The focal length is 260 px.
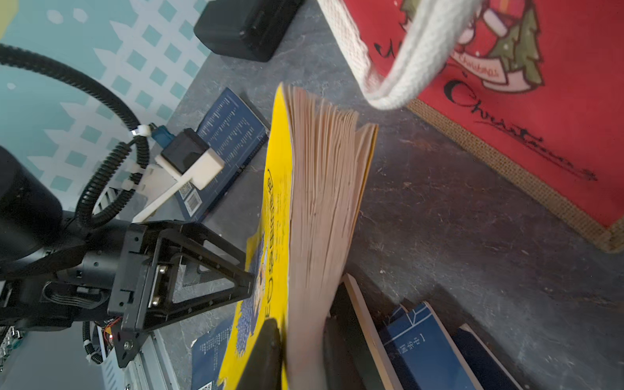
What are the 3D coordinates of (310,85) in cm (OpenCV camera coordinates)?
(-0.3, -14.3, 36.7)

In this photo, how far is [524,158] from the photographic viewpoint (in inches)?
7.61

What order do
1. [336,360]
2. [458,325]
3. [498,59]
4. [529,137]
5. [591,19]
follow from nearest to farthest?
1. [336,360]
2. [591,19]
3. [498,59]
4. [529,137]
5. [458,325]

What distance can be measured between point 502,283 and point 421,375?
84 mm

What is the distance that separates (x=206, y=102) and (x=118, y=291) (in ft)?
1.318

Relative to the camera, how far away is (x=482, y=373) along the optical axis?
0.175 meters

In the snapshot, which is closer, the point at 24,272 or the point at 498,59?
the point at 498,59

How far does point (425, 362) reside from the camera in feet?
0.580

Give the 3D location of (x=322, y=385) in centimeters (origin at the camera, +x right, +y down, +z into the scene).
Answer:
(0.3, 5.4, 8.1)

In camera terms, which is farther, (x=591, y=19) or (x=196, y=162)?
(x=196, y=162)

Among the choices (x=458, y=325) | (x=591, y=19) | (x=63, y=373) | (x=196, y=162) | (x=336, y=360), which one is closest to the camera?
(x=336, y=360)

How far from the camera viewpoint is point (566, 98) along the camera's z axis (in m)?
0.131

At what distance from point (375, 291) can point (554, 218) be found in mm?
138

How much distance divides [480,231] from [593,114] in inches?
4.11

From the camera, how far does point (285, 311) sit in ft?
0.288

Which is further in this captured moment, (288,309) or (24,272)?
(24,272)

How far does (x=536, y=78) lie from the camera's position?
137 millimetres

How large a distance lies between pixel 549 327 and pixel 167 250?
264mm

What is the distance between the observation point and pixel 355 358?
19.2cm

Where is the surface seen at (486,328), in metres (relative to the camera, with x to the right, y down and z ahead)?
(0.122, 0.087, 0.191)

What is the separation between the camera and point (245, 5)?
1.334 ft

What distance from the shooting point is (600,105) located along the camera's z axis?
0.120m
